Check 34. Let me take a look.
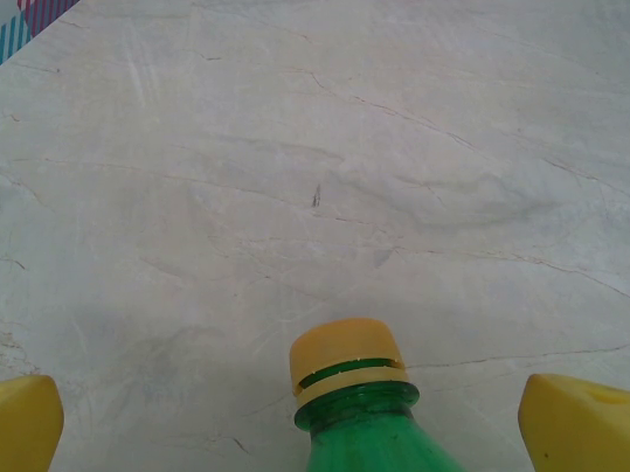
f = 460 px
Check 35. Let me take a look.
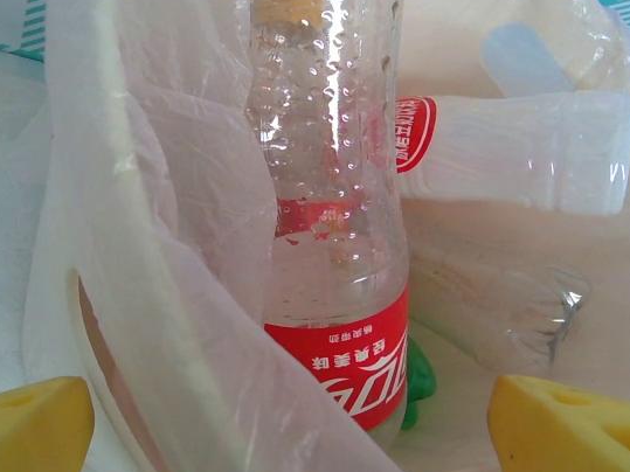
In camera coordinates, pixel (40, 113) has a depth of 33.9 centimeters.
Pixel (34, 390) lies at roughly 7.9 centimeters from the camera.
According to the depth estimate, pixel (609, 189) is 20.9 centimeters from the camera.
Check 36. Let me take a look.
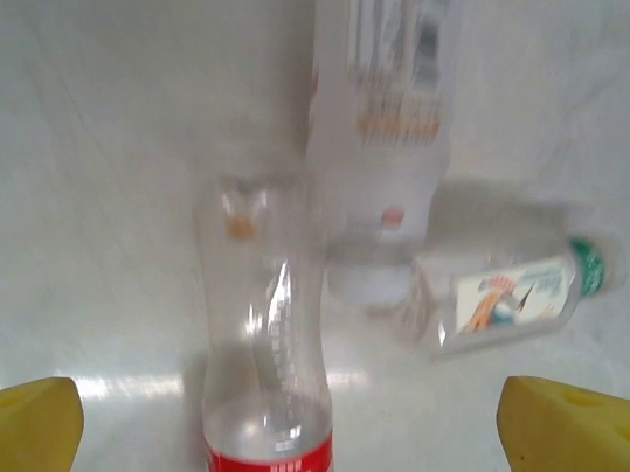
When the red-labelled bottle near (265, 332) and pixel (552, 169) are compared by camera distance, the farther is pixel (552, 169).
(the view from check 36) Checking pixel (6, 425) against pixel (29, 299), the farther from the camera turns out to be pixel (29, 299).
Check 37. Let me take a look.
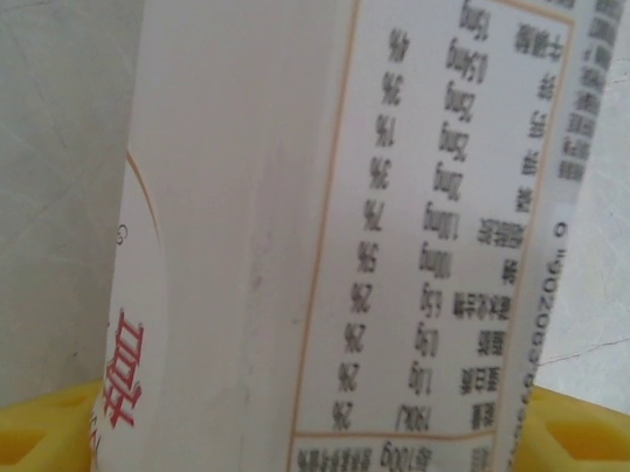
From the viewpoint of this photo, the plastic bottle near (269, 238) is 5.2 centimeters away.
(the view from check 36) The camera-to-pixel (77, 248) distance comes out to 20.3 centimeters.
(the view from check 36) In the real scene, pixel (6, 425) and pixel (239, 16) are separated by 20.6 centimeters, point to point.
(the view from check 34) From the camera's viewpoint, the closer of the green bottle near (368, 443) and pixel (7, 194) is the green bottle near (368, 443).
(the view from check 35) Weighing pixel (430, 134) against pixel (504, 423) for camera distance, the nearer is pixel (504, 423).
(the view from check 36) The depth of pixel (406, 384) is 29.1 centimeters.
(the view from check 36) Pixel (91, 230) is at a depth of 20.5 centimeters.
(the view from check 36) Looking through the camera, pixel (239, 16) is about 22.0 centimeters away.
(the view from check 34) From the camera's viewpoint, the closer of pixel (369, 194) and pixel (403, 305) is pixel (403, 305).
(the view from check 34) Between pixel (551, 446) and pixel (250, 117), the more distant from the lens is pixel (250, 117).
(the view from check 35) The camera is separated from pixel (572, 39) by 22.6 centimeters.
